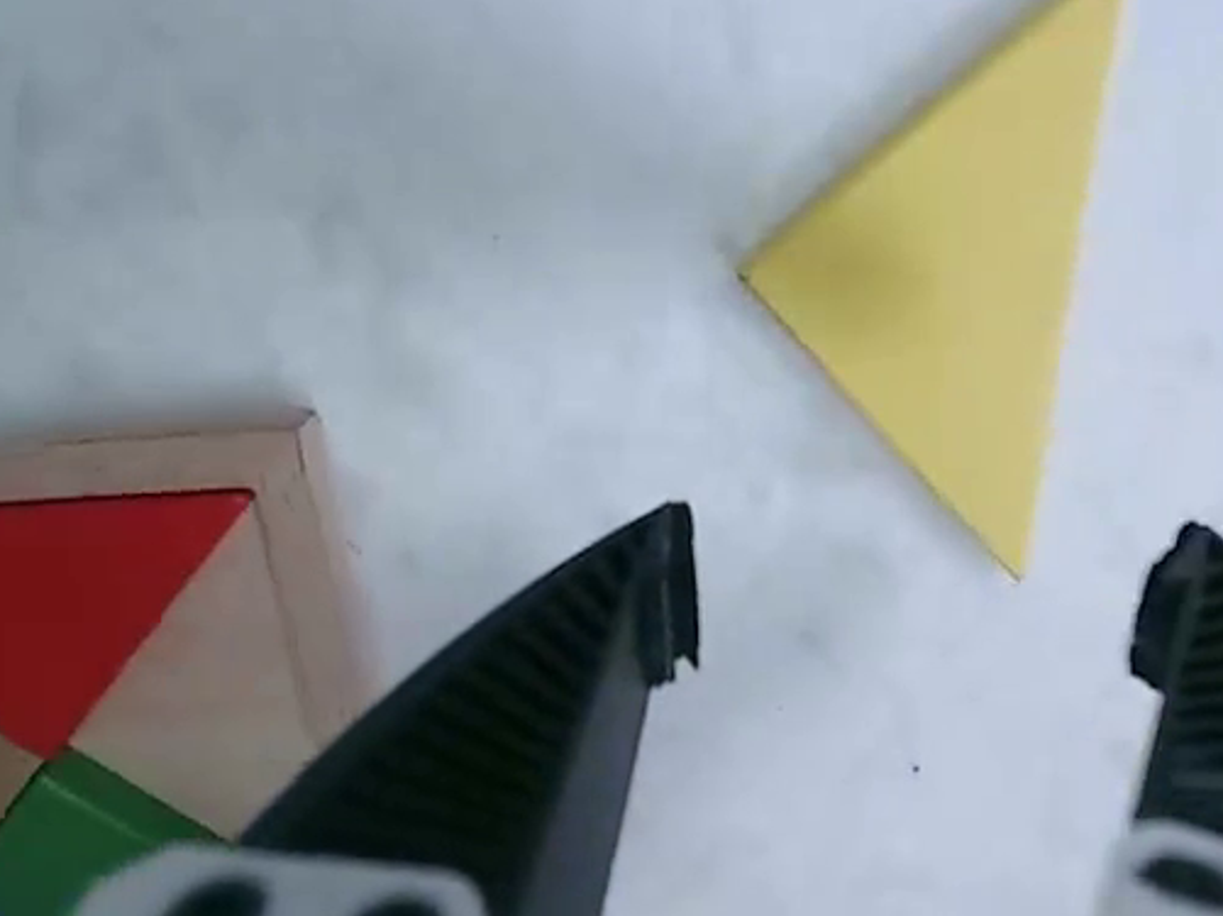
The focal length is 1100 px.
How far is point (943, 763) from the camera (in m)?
0.203
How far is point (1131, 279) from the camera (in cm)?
17.0
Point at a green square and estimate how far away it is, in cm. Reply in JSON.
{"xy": [81, 821], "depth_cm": 19.9}
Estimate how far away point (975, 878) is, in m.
0.213
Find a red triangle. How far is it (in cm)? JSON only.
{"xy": [72, 582], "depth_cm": 18.1}
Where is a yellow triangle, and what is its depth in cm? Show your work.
Pixel: (923, 277)
Edges: (801, 215), (1076, 261)
Span in pixels = √((1076 − 801)² + (261 − 215)²) = 279 px
True span ≈ 4.2 cm
Distance from the camera = focal length × true span ÷ span in pixels = 1100 × 4.2 ÷ 279 = 16.6 cm
